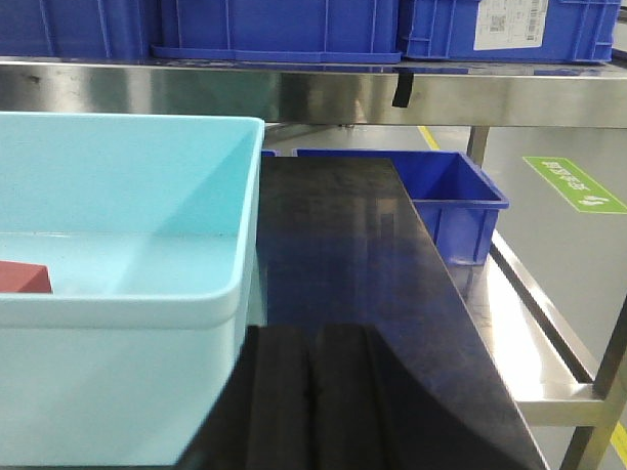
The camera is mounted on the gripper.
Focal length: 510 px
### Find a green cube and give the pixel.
I don't see a green cube.

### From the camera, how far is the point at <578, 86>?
55.5 cm

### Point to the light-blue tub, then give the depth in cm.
<126, 304>, 18.5 cm

